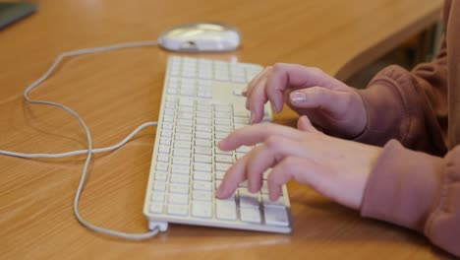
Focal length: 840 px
distance from the white keyboard near (199,153) to the white computer mouse near (201,37)?
about 33.6 centimeters
Depth reading at the white computer mouse?
about 123.8 centimeters
Does the white keyboard lie farther from the camera than the spot at (206,81)? (yes/no)
no
How far is the spot at (206,81) away from the spot at (56,207)?
about 30.9 centimeters
the depth at the spot at (324,42)?
about 126.2 centimeters
Distance of the spot at (56,207) from the lens?
about 89.1 centimeters
Quick one: depth of the spot at (359,196)?
about 86.2 centimeters
Between the spot at (359,196) and the spot at (324,42), how far is it?
about 44.6 centimeters
